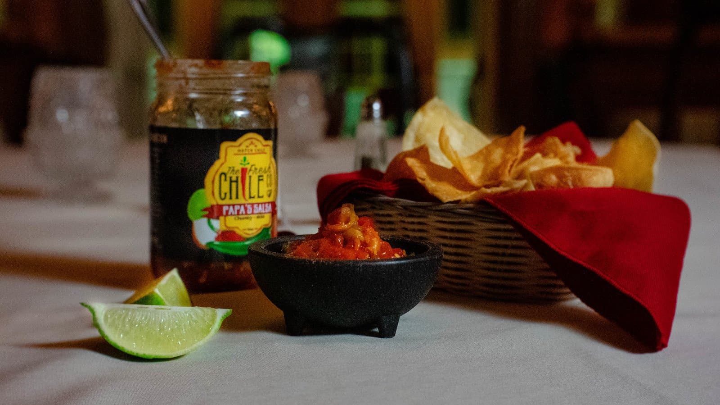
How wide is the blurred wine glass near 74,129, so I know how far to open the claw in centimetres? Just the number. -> 8.8
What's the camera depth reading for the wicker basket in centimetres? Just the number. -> 62.7
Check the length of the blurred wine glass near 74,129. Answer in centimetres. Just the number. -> 12.7
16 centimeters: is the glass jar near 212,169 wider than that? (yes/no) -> No
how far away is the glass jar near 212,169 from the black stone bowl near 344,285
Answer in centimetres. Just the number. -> 12.9
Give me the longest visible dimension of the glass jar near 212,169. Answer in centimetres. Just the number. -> 13.7
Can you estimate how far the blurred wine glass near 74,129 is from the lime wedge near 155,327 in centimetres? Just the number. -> 49.1
